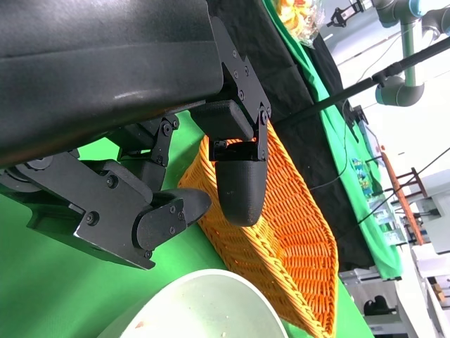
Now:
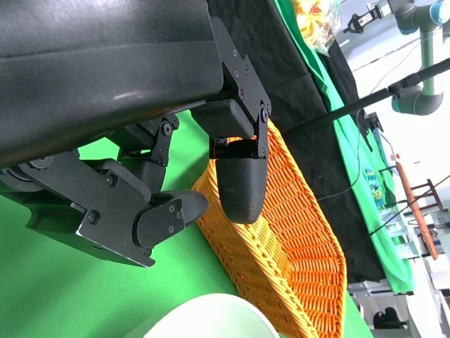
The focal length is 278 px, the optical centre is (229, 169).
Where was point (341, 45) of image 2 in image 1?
[325, 39]
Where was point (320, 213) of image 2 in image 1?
[310, 199]
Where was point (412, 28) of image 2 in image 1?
[393, 21]
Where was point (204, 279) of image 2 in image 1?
[198, 264]
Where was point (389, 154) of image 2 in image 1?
[375, 146]
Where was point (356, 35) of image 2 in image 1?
[339, 29]
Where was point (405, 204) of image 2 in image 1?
[391, 192]
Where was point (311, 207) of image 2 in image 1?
[301, 193]
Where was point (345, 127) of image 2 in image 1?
[332, 117]
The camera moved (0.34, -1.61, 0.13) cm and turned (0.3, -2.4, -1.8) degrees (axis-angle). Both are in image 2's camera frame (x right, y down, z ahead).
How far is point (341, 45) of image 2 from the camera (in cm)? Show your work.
Match in image 1: (325, 39)
Lens distortion: small
Corrected for the turn = (325, 39) rotated by (-0.3, 2.4, 1.8) degrees = (342, 42)
Parallax in y = 42 - 45 = -3 px, too small to triangulate
Depth by eye: about 136.1 cm
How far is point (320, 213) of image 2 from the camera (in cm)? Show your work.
Match in image 1: (310, 199)
Lens distortion: small
Corrected for the turn = (310, 199) rotated by (-0.3, 2.4, 1.8) degrees = (322, 204)
Parallax in y = 204 - 213 = -9 px, too small to triangulate
Depth by eye: about 44.2 cm
